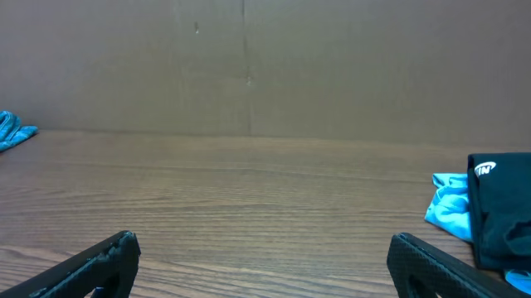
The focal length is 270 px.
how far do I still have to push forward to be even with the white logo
23.9 cm
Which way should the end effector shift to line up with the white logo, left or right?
right
